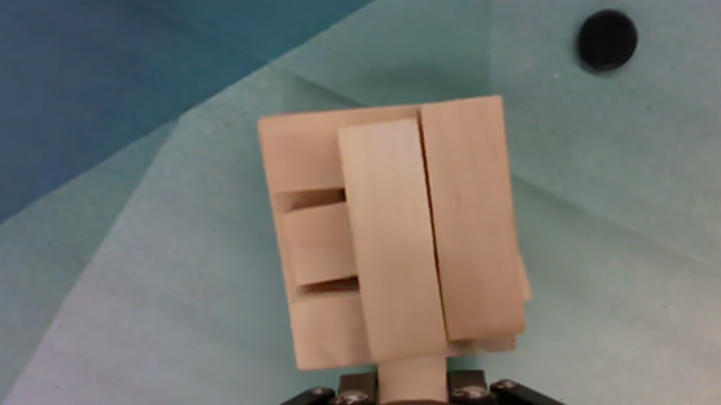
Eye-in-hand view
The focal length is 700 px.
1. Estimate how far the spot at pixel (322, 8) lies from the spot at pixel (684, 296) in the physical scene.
184 mm
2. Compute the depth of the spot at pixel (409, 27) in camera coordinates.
265 mm
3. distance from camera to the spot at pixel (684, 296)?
277 mm
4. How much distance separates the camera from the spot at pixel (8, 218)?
287 mm
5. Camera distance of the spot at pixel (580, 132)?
268 mm
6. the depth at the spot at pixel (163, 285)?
289 mm
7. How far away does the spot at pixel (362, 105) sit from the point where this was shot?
271 mm
